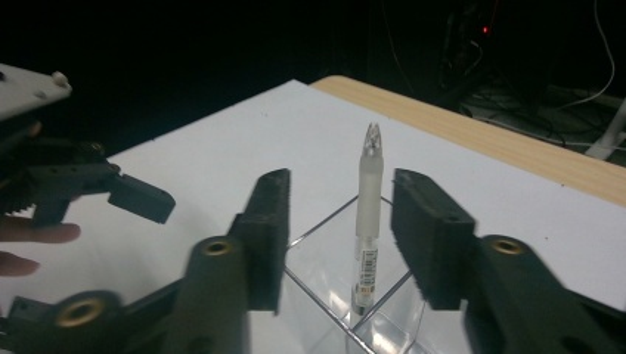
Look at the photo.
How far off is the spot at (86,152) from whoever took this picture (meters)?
Estimated at 0.212 m.
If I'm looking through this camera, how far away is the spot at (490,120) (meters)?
It's 1.489 m away.
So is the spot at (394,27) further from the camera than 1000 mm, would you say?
yes
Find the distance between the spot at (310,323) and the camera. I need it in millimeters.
Roughly 215 mm from the viewpoint.
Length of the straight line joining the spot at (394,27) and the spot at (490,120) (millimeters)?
Around 621 mm.
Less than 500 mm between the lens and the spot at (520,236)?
yes
